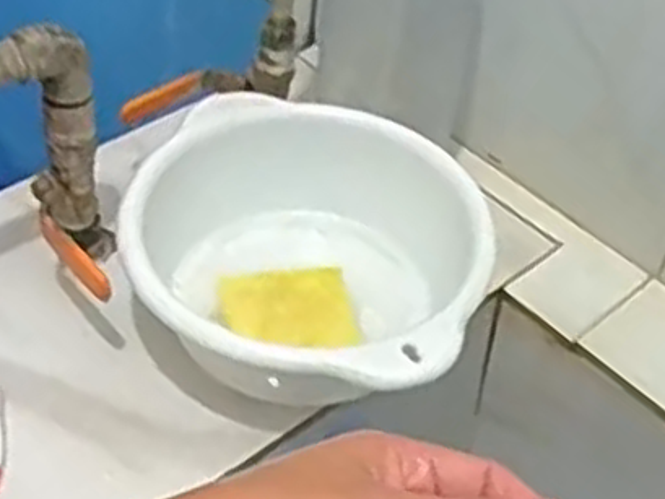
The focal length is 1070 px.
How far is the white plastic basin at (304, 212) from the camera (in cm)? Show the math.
Edges: (117, 249), (496, 249)
Physical size ≈ 21.7 cm
Apparent size = 496 − 117 = 379 px
Distance = focal length × physical size ÷ apparent size = 1070 × 21.7 ÷ 379 = 61.3 cm
